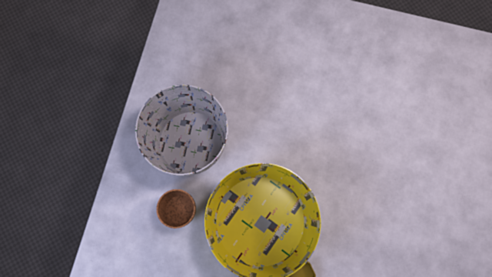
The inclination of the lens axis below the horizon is 79 degrees.
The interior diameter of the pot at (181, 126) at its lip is 17.7 centimetres.
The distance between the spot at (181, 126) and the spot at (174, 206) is 18.2 centimetres.
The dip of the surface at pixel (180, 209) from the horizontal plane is 0 degrees.
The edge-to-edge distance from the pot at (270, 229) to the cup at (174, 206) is 3.3 centimetres.
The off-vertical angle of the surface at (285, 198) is 90 degrees.
